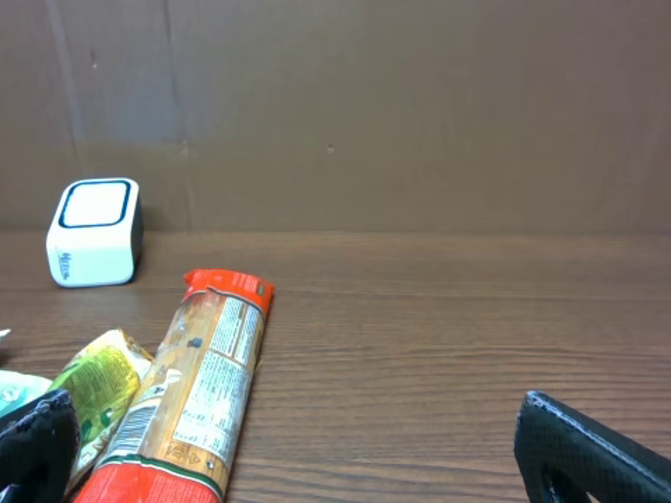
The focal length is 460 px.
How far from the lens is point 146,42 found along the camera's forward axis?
0.532 m

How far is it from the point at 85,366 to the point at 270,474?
141mm

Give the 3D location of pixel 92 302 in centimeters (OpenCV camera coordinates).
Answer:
(-25.9, 5.5, 46.1)

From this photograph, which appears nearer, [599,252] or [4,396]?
[4,396]

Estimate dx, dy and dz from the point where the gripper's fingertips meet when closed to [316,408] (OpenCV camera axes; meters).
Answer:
(-0.006, 0.084, 0.247)

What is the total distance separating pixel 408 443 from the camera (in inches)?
12.48

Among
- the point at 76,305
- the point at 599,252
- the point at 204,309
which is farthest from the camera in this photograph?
the point at 599,252

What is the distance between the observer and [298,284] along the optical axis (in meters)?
0.510

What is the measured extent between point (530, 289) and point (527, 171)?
0.190 metres

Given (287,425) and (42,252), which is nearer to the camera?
(287,425)

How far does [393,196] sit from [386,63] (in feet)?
0.565

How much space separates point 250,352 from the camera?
360 mm

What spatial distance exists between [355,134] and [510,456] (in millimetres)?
414

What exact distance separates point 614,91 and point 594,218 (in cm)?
17.0

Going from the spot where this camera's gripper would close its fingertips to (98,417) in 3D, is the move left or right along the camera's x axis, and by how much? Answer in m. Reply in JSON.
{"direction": "left", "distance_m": 0.150}

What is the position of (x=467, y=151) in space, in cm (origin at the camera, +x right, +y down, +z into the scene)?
(17.1, -13.1, 61.2)

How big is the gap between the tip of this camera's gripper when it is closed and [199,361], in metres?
0.247

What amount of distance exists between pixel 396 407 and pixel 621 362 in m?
0.208

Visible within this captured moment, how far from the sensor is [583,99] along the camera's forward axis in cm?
58.9

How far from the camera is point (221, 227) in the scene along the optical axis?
0.647 metres

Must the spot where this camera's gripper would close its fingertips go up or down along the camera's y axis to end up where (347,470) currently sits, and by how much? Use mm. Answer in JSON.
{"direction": "down", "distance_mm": 107}

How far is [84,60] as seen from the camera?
21.17 inches

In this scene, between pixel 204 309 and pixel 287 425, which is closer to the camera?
pixel 287 425

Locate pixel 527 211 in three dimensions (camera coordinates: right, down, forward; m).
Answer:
(0.264, -0.055, 0.654)

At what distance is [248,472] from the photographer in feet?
0.944

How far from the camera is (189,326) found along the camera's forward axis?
357 mm

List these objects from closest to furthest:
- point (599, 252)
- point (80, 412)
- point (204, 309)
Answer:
1. point (80, 412)
2. point (204, 309)
3. point (599, 252)
